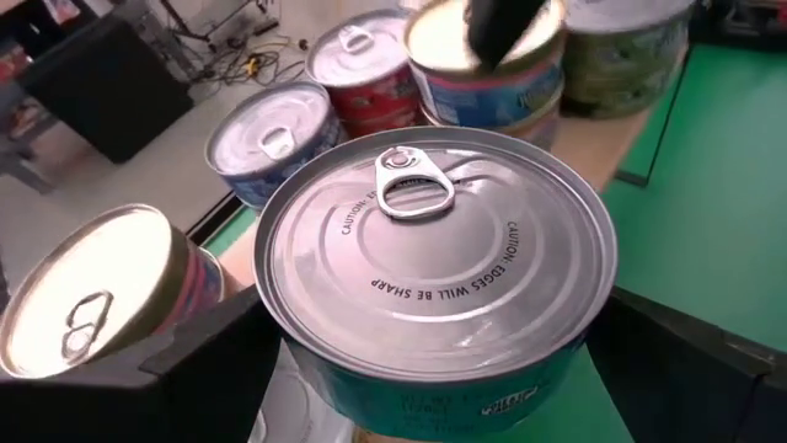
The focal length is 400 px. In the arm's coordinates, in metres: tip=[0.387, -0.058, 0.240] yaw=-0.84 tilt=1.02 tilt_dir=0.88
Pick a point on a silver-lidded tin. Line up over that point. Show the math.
Silver-lidded tin: pixel (432, 246)
Spot straight below the gripper: (433, 294)
Gap right in the picture ≈ 0.004 m
Gap up in the picture ≈ -0.003 m
Picture right, in the arm's axes = (cos(yaw), sin(yaw)) = (cos(-0.84), sin(-0.84)) = (0.667, -0.745)
Picture up, in the arm's axes = (-sin(yaw), cos(yaw)) = (0.745, 0.667)
Move = gap right × picture right + gap up × picture up = 0.004 × (0.667, -0.745) + (-0.003) × (0.745, 0.667) = (0.000, -0.005) m
Target = tip + move = (0.387, -0.058) + (0.000, -0.005) = (0.387, -0.063) m
Distance to move = √(0.000² + (-0.005)²) = 0.005 m
Lined up before moving (within 0.02 m)? 0.005 < 0.02, so yes
